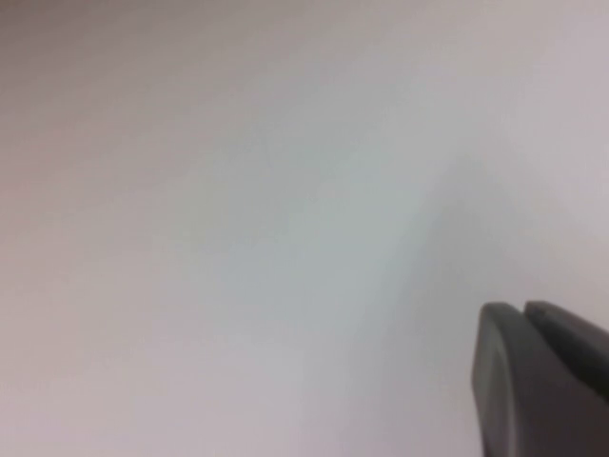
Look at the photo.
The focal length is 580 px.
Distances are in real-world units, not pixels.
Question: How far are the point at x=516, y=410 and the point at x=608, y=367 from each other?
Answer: 1.0 in

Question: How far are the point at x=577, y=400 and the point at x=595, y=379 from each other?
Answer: 0.6 in

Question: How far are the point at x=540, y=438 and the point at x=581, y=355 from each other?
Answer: 1.4 in

